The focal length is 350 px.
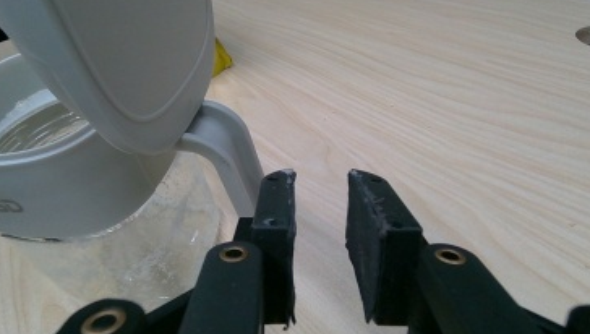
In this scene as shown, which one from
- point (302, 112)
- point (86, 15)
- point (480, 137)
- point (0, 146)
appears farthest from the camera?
point (302, 112)

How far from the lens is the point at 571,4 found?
0.367 meters

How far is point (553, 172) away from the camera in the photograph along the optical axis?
0.210m

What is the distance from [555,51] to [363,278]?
12.81 inches

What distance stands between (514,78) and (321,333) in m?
0.250

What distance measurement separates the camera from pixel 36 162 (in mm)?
97

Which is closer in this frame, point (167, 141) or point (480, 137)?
point (167, 141)

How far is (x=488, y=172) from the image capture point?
21.4 centimetres

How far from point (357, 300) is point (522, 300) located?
0.240 ft

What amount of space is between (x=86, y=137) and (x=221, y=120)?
0.045 m

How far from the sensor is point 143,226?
14.0cm

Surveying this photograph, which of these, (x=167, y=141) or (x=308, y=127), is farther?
(x=308, y=127)

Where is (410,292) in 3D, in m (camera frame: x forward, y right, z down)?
(0.075, 0.025, 0.027)

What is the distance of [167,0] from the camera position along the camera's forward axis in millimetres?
95

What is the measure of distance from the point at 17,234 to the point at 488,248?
0.665ft

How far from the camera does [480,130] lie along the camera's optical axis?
9.52 inches

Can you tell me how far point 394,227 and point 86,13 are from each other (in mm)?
74

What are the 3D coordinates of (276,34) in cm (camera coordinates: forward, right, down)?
(38.4, -2.0, -14.4)

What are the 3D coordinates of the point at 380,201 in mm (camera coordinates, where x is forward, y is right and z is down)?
(84, 20, 8)

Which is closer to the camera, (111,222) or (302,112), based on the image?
(111,222)

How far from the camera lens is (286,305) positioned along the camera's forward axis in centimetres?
7.6

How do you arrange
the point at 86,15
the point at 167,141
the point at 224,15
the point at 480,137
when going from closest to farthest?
the point at 86,15, the point at 167,141, the point at 480,137, the point at 224,15

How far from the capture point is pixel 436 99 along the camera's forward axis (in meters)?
0.272
